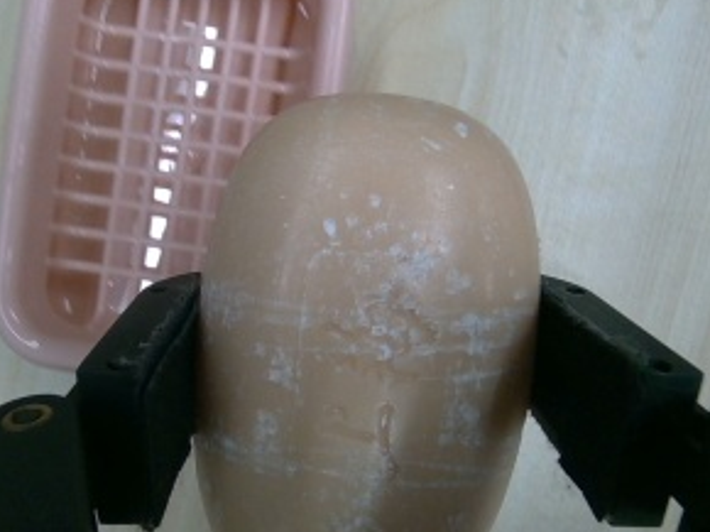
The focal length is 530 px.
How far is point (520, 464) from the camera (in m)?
0.169
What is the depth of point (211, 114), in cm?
15.3
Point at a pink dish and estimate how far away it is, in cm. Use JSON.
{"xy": [162, 64], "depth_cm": 15.2}
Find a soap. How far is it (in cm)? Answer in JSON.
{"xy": [373, 270], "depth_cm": 7.3}
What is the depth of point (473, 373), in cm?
7.7
